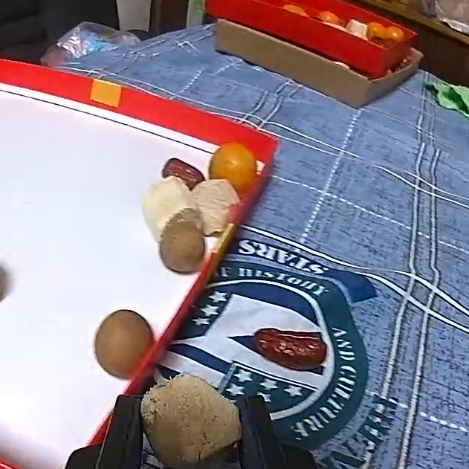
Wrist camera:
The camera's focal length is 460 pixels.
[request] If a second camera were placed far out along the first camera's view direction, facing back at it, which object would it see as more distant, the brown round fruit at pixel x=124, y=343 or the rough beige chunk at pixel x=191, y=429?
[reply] the rough beige chunk
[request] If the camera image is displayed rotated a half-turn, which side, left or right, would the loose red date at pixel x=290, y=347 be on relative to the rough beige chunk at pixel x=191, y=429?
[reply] left
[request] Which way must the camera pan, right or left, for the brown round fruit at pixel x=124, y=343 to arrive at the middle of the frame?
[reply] left
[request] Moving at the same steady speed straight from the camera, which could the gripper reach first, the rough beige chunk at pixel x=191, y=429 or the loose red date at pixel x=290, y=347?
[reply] the rough beige chunk
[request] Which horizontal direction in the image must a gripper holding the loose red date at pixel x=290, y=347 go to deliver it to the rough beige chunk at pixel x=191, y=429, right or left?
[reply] left
